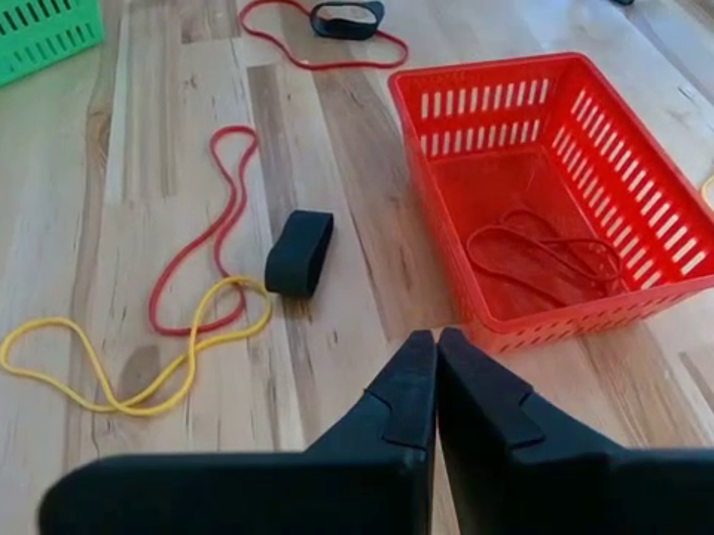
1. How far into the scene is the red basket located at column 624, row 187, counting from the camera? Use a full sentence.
Relative to the camera, the red basket located at column 624, row 187 sits at a depth of 232 millimetres.
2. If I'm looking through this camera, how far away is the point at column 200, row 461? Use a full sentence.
The point at column 200, row 461 appears at a camera distance of 35 millimetres.
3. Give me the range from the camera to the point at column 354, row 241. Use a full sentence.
The range from the camera to the point at column 354, row 241 is 258 millimetres.
